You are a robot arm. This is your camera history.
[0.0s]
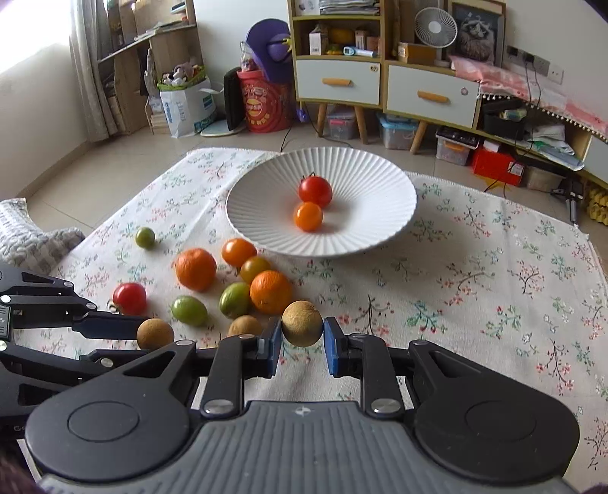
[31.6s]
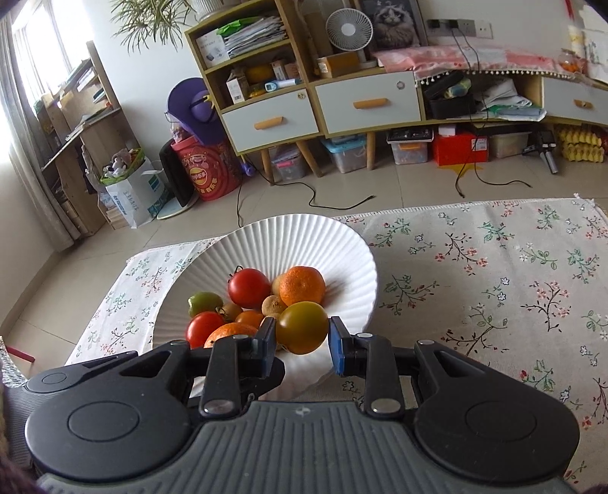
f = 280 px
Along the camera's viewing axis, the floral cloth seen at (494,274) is 0.220 metres out.
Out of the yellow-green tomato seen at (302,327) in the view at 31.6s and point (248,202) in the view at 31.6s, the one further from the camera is point (248,202) in the view at 31.6s.
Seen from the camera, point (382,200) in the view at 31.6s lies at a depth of 0.939 metres.
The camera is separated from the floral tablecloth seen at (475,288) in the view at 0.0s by 0.247 metres.
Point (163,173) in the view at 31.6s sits 1.480 metres from the camera.
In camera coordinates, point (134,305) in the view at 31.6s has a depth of 0.352 metres.
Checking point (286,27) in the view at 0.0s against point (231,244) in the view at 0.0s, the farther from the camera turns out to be point (286,27) in the view at 0.0s.
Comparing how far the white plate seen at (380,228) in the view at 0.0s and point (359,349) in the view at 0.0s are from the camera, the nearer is point (359,349) in the view at 0.0s.
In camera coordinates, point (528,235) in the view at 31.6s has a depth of 0.232 metres.
